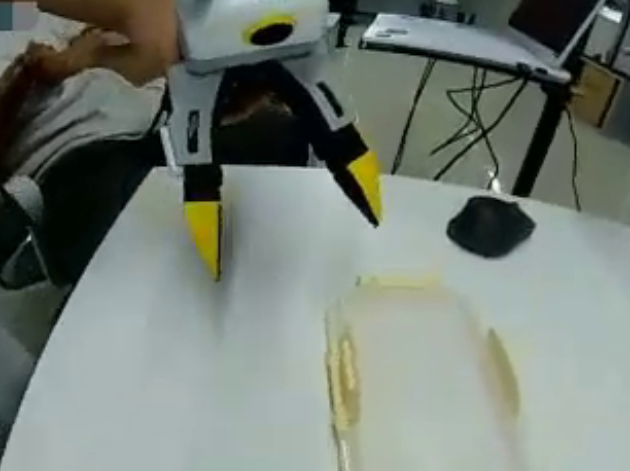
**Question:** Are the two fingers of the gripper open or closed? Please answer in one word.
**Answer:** Open

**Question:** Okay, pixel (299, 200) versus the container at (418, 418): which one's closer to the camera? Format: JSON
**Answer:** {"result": "container at (418, 418)"}

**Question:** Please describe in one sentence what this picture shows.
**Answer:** A gripper with yellow-tipped fingers is positioned above a white table bearing a translucent, tray-like item and a small black object, with a laptop on a stand and part of a person visible in the background.

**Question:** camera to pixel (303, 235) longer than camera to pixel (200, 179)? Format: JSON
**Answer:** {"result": true}

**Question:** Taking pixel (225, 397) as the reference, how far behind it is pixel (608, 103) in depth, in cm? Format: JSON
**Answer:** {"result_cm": 314.7}

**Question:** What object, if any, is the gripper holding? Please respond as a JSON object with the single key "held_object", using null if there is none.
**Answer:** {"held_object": null}

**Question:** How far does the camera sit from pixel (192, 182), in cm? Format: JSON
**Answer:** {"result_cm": 24.8}

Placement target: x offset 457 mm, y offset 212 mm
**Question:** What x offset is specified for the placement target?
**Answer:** An x offset of 457 mm

